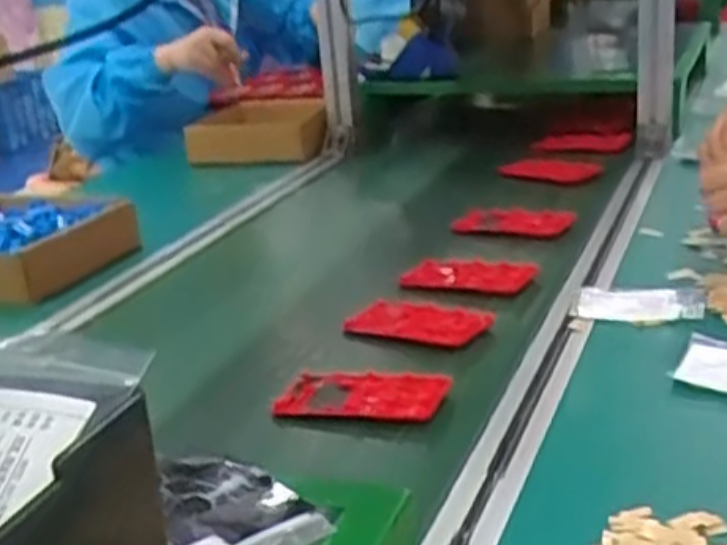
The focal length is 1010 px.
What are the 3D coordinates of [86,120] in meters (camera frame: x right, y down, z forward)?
(-0.449, -0.246, 1.642)

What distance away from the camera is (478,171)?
1.28 m

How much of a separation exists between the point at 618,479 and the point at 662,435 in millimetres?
59

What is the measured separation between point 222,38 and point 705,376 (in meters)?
1.05

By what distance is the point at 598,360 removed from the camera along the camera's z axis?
0.77 m

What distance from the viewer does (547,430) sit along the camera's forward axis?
2.275ft

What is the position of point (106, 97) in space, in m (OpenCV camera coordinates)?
(-0.404, -0.276, 1.595)

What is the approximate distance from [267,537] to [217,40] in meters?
1.25

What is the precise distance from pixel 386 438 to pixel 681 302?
0.29m

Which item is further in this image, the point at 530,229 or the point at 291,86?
the point at 291,86

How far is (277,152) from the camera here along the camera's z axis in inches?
59.91

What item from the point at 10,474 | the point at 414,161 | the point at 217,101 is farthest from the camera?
the point at 217,101

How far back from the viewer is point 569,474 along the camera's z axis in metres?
0.74

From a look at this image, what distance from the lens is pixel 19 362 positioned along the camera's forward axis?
28.0 centimetres

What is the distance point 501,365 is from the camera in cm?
79.7

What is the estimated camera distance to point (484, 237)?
1060mm

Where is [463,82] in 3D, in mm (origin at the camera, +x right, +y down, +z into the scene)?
(155, -293, 1560)

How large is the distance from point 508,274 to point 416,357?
135mm

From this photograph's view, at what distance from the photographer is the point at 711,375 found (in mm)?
682

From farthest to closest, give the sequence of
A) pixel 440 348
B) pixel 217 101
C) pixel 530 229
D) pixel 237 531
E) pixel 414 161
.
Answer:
pixel 217 101
pixel 414 161
pixel 530 229
pixel 440 348
pixel 237 531

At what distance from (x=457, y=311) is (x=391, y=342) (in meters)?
0.06

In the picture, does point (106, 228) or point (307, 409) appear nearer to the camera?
point (307, 409)

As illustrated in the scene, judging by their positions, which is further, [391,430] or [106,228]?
[106,228]
